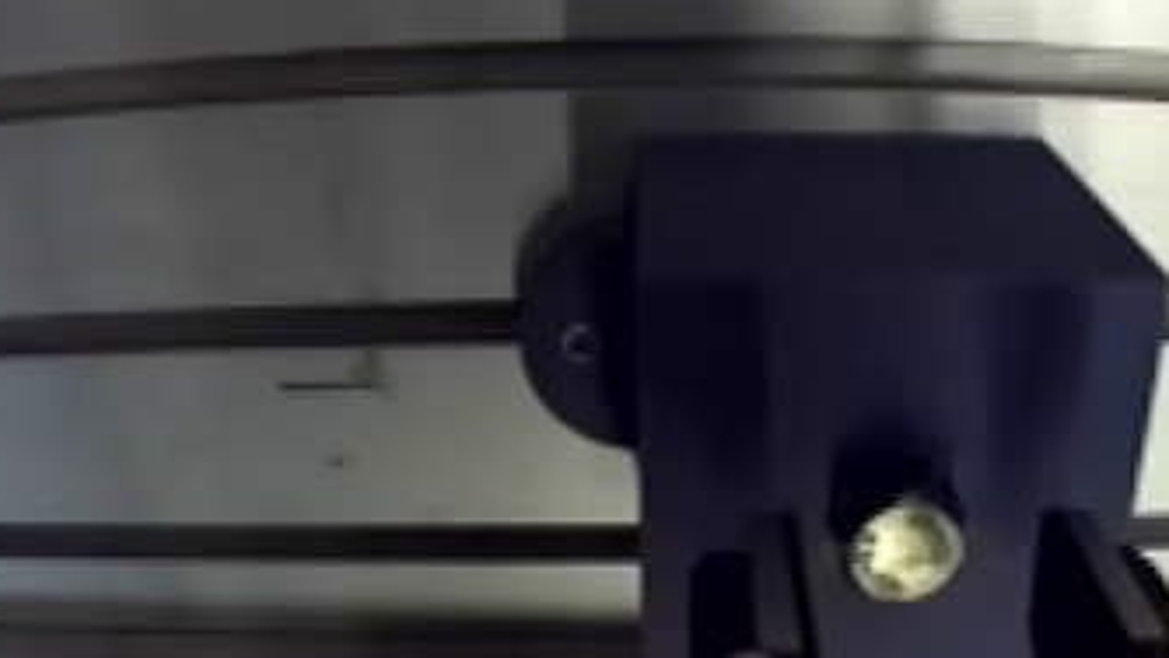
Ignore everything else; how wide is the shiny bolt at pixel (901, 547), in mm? 16 mm
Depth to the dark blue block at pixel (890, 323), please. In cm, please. 17.5 cm
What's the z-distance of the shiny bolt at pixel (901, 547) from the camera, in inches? 7.1 in
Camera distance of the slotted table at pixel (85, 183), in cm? 23.7 cm
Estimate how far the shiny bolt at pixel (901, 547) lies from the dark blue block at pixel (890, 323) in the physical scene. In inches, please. 1.2 in
